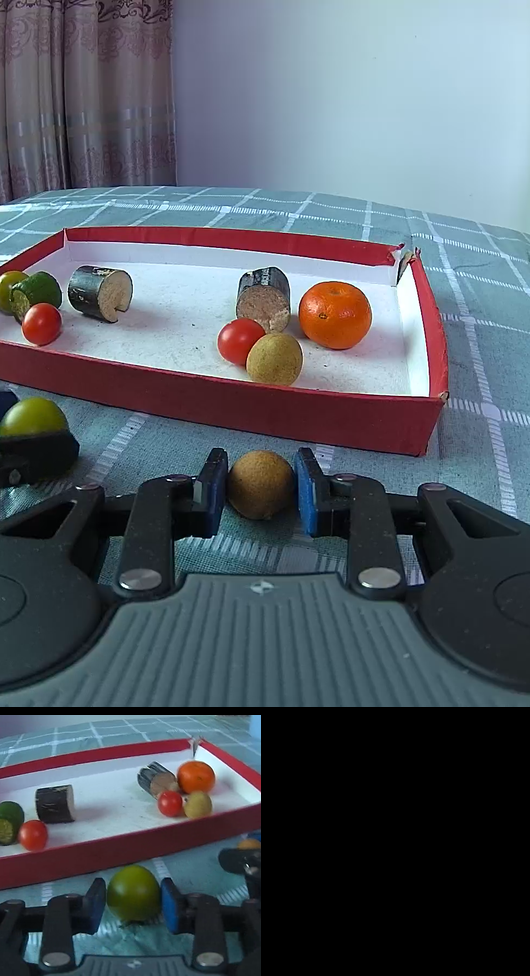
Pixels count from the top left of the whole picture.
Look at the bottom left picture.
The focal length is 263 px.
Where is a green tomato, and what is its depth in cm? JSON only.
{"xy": [133, 892], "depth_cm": 13.9}
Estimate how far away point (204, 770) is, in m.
0.285
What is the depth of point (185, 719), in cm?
66.9
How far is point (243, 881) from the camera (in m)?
0.185
